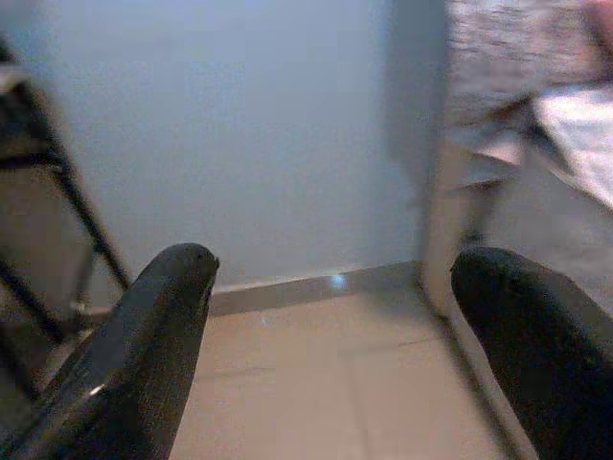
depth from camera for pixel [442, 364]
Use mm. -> 882 millimeters
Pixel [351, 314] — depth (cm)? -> 101.7 centimeters
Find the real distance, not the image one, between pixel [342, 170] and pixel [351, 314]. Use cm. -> 40.2 centimeters
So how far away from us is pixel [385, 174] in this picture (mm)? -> 839 millimeters
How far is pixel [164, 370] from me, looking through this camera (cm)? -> 6.8 centimeters
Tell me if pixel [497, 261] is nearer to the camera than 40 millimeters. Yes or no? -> No
